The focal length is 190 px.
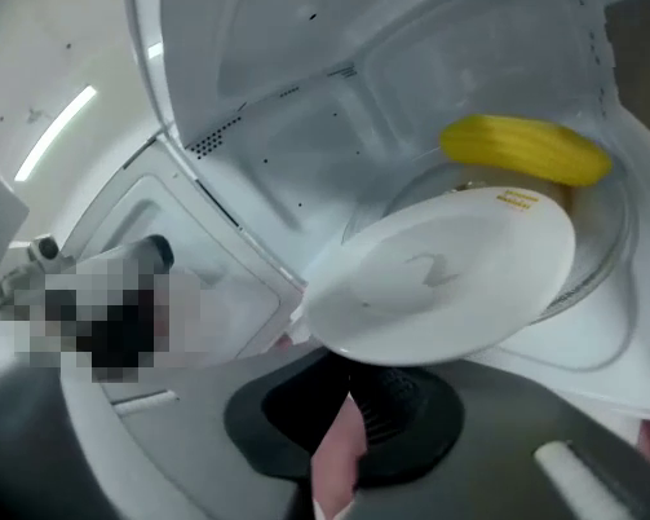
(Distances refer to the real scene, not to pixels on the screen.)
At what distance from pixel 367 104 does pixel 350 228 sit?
19.9 centimetres

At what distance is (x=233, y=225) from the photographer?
0.620 feet

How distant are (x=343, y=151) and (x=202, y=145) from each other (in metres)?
0.175

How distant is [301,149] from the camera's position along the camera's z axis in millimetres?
211

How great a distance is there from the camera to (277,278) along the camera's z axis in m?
0.224

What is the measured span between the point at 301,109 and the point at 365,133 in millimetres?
110

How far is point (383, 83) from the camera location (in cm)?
20.6

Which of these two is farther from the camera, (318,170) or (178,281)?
(318,170)

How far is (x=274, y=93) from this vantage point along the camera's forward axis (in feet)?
0.548

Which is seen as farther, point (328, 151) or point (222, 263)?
point (328, 151)

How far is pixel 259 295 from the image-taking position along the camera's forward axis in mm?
220

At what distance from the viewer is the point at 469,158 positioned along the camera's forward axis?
0.432 feet

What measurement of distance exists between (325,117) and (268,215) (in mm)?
154

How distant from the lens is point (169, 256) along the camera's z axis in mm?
106

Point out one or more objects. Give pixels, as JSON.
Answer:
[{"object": "plate", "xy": [441, 277]}, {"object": "corn", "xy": [526, 146]}]

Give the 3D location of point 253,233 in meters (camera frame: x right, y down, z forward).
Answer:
(-0.074, -0.026, 0.199)

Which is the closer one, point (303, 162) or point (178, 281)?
point (178, 281)

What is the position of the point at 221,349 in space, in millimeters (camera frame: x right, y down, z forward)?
(-118, 103, 206)
